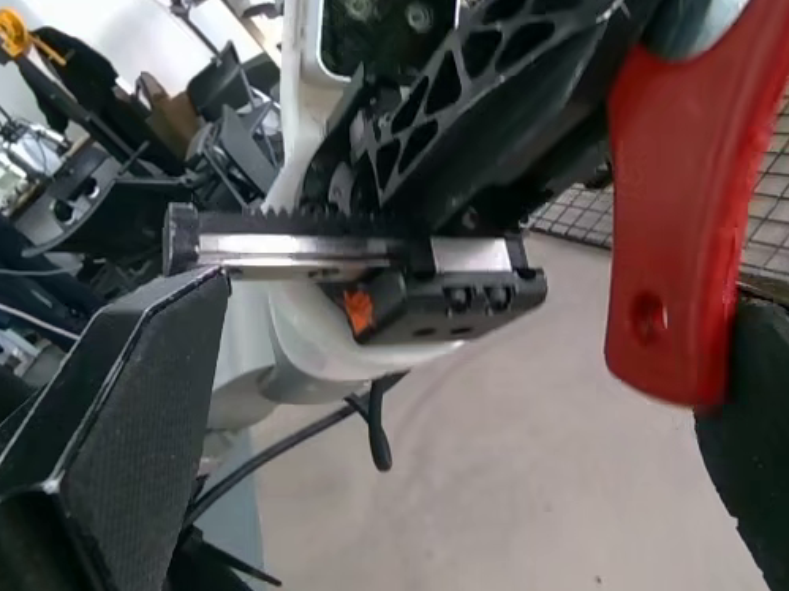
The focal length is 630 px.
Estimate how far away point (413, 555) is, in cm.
25.6
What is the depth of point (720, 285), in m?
0.072
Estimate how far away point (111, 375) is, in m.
0.065
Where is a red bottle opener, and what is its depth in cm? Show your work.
Pixel: (690, 120)
Edge pixels: (618, 79), (771, 124)
Size in the image = sqrt((771 - 618)^2 + (124 - 79)^2) = 159 px
Actual size: about 1.8 cm
Depth = focal length * actual size / size in the image = 630 * 1.8 / 159 = 7.1 cm
